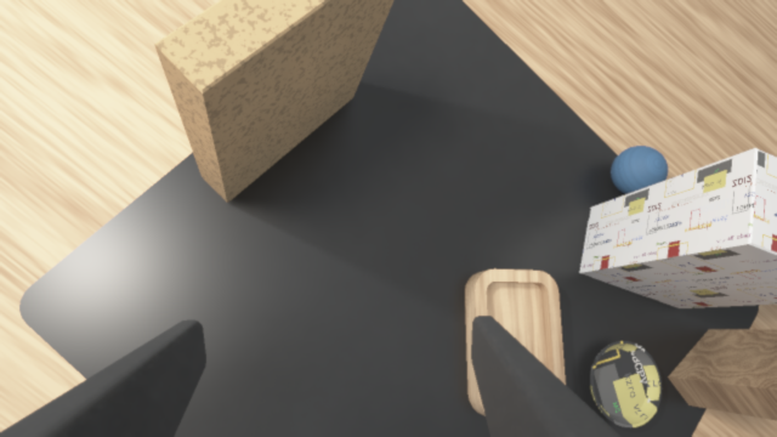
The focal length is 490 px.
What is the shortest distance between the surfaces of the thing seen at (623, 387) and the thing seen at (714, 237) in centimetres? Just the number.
3.6
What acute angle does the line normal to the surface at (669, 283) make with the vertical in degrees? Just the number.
90
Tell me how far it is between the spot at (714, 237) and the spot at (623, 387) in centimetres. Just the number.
13.5
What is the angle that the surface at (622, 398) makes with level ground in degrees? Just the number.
0
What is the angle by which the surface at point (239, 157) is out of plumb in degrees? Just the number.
0
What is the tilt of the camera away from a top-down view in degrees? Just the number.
19
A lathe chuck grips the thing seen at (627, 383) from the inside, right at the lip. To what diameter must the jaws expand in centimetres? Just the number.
5.1
